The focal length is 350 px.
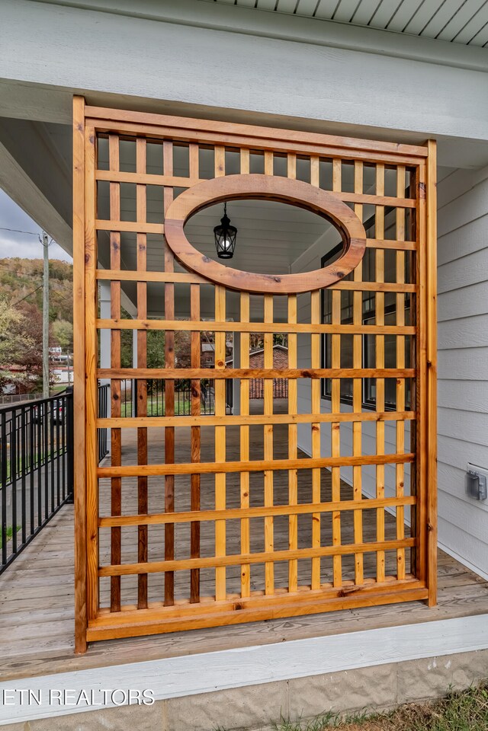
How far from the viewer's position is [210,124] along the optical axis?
5.09 feet

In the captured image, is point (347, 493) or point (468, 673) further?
point (347, 493)

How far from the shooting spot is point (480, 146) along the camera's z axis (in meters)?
1.78

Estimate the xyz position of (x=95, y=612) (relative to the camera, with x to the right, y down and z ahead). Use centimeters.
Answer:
(-62, 103, 148)

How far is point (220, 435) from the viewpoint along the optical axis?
64.0 inches

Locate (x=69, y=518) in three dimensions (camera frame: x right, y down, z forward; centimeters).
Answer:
(-134, 118, 272)

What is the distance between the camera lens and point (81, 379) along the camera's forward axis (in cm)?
146

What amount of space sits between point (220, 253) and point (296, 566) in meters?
2.57

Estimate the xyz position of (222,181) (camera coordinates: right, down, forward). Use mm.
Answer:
(-96, -815, 1570)

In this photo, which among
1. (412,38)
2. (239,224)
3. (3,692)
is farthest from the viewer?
(239,224)

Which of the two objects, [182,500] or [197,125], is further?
[182,500]

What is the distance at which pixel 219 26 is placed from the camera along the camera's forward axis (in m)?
1.51

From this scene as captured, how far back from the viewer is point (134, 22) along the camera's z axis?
4.83 feet

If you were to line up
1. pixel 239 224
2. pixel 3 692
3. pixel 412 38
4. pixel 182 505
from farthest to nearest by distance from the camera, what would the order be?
pixel 239 224 → pixel 182 505 → pixel 412 38 → pixel 3 692

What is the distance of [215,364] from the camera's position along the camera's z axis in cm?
161

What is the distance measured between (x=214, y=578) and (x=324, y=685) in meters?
0.68

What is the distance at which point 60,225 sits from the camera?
3.13 meters

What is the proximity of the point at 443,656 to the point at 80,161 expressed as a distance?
8.94 ft

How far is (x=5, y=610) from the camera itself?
1640 mm

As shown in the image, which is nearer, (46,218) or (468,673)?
(468,673)

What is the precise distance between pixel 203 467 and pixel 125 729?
103 cm

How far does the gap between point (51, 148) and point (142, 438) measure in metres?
2.16

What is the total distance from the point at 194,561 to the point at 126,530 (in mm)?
1198
